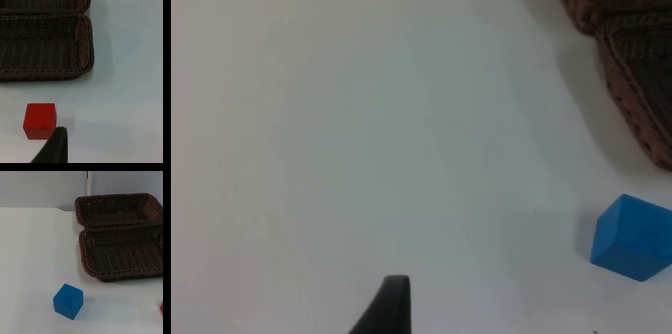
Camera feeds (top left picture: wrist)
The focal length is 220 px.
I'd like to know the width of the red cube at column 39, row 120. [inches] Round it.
Around 2 inches.
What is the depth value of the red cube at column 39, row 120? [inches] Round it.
Around 15 inches.
